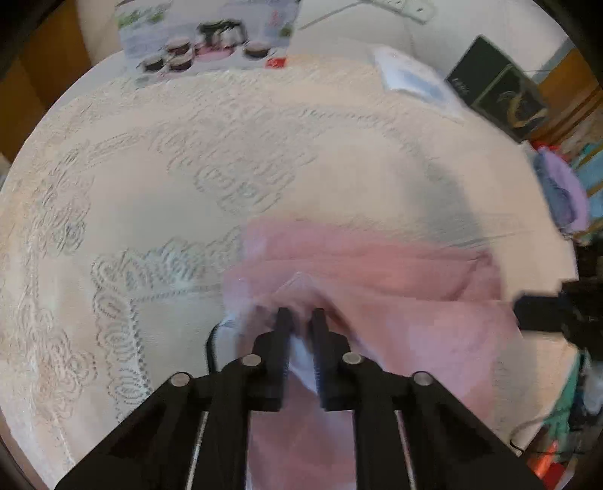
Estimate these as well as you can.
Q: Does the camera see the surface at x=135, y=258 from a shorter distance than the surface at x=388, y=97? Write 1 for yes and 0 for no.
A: 1
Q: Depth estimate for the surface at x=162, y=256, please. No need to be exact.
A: 16 centimetres
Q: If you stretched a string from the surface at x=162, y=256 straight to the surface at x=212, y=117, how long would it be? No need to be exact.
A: 16 centimetres
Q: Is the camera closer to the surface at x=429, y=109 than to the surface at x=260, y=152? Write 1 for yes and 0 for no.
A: 0
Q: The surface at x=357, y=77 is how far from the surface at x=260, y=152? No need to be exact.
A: 22 centimetres
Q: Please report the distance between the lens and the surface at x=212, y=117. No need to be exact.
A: 21 centimetres
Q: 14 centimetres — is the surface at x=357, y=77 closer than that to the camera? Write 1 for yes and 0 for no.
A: 0
